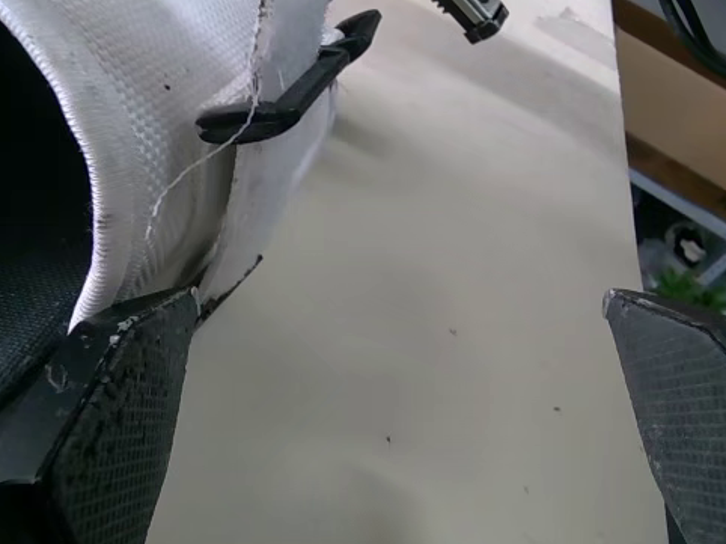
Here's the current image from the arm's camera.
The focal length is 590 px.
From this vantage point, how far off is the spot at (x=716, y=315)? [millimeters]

80 millimeters

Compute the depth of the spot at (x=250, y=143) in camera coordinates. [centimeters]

9.1 centimeters

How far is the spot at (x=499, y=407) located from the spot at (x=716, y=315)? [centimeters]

8.0 centimeters

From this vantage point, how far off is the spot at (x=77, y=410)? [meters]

0.060 meters

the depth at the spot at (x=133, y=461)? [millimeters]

71 millimeters

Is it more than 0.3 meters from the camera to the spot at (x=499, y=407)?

nope

